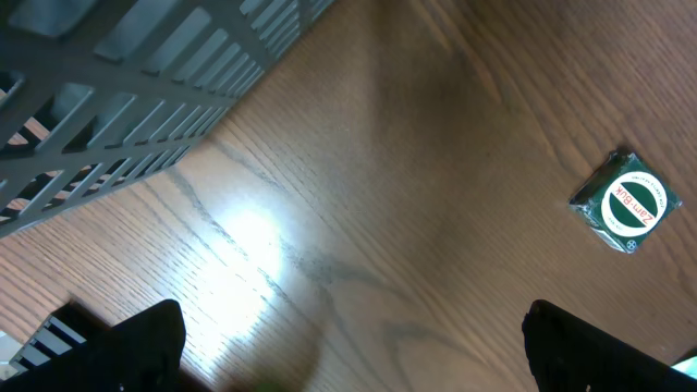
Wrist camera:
Ignoring left-right and up-down, how far ahead of the fingers along the approach axis is the green packet at [623, 201]? Use centimeters. -> Something like 19.8 cm.
how far left or right do the fingers have to go to be in line with the green packet at [623, 201]
Use centimeters. -> Looks like 23.4 cm right.
